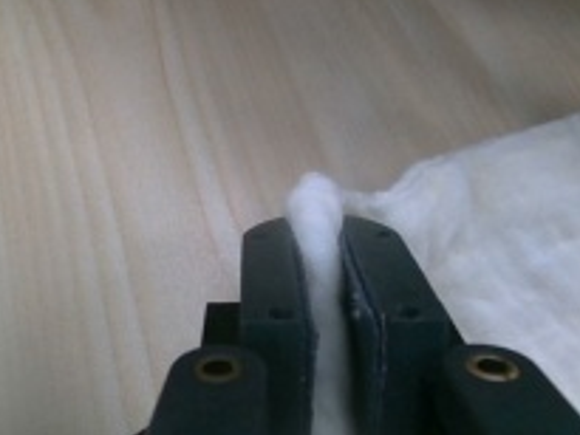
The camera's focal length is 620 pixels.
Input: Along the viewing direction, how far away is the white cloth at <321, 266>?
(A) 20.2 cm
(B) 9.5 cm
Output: (B)
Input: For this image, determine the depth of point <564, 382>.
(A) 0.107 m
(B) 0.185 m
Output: (A)
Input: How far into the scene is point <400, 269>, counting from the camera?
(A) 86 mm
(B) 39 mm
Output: (A)
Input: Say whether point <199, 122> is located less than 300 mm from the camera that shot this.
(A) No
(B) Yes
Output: (B)
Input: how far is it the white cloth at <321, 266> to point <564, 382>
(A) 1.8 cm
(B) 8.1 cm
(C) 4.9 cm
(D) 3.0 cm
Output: (C)
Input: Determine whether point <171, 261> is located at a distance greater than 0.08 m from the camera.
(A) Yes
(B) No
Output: (A)
